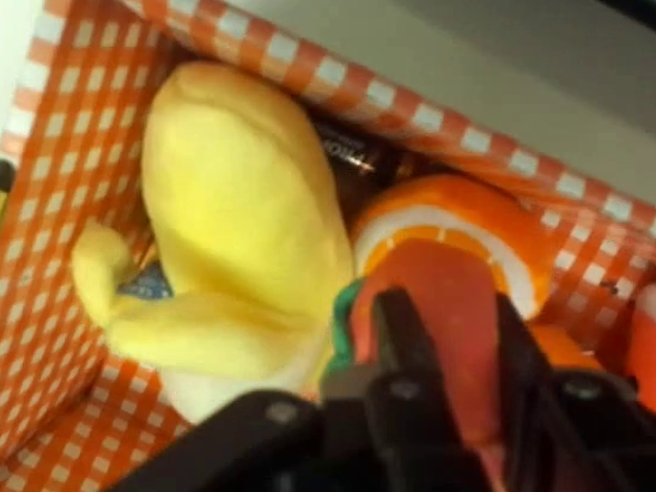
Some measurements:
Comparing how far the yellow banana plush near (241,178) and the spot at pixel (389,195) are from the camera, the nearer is the yellow banana plush near (241,178).
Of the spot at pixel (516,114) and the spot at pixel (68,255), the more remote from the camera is the spot at pixel (516,114).
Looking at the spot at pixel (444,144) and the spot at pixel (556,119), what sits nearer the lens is the spot at pixel (444,144).
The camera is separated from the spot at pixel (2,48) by 0.270 metres.
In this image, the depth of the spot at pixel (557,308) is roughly 0.282 metres.
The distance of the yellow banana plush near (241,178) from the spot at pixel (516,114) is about 0.107 metres.
